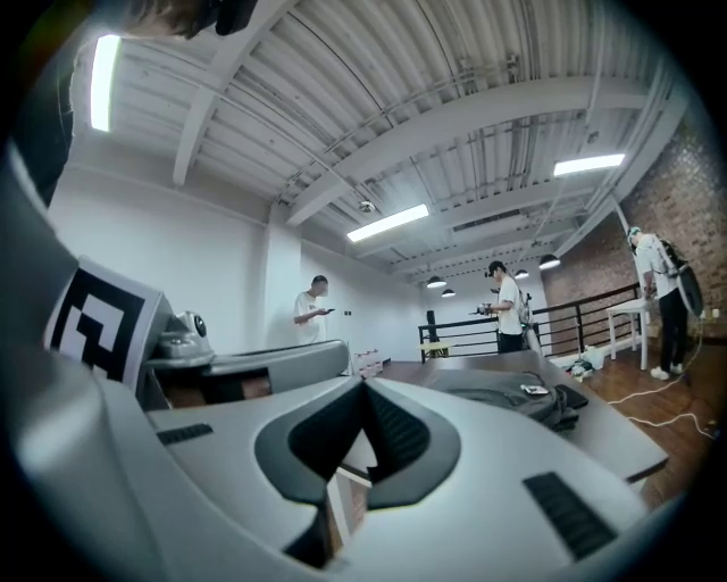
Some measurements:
What is the true 3D distance from the surface at <506, 226> to the surface at <314, 260>? Tell me briefly.
=> Looks like 3.94 m.
What is the true 3D distance from the surface at <432, 188> to the surface at <407, 348>? Tell me briefly.
=> Looks like 4.60 m.
What is the true 3D distance from the surface at <384, 251> to the surface at <397, 346>? Tell me briefly.
=> Looks like 2.75 m.
Does the surface at <397, 346> sit beyond the 10 m mark from the camera? (yes/no)
=> no
i need the depth for the surface at <407, 348>
Tell me briefly.
=> 5.30 m, roughly.
